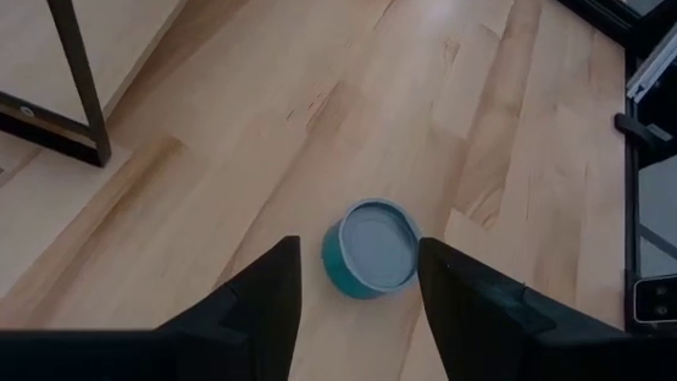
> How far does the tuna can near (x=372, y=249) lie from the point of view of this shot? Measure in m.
Estimated at 0.274 m.
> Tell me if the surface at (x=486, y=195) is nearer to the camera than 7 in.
No.
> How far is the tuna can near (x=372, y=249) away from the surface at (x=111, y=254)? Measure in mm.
Approximately 166 mm.
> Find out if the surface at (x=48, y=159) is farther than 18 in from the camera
No.
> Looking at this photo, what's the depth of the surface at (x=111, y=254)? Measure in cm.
23.5 cm, roughly.
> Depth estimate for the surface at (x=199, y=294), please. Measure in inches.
The surface at (x=199, y=294) sits about 9.6 in away.
